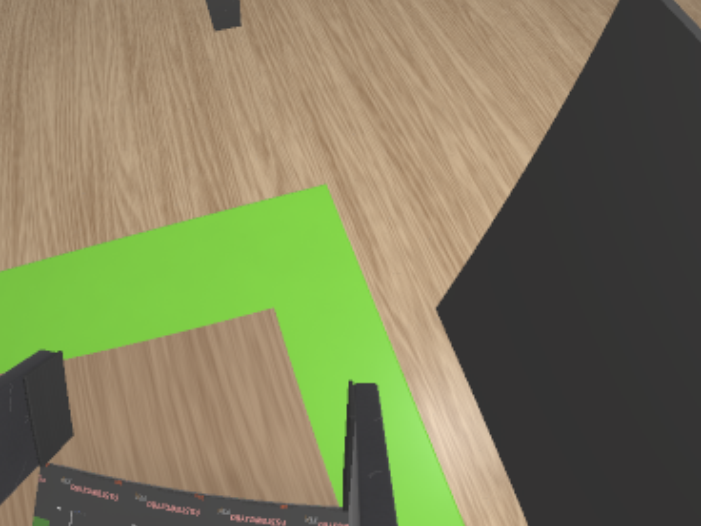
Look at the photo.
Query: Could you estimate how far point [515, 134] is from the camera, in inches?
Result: The camera is 54.5 in from point [515, 134].
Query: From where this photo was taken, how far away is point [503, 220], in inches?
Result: I'd say 29.6 in.
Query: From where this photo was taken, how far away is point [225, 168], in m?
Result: 1.248 m, roughly.
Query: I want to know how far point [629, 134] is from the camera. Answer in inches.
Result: 18.0 in or so.
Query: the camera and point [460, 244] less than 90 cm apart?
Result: no
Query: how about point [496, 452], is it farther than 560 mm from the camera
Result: yes
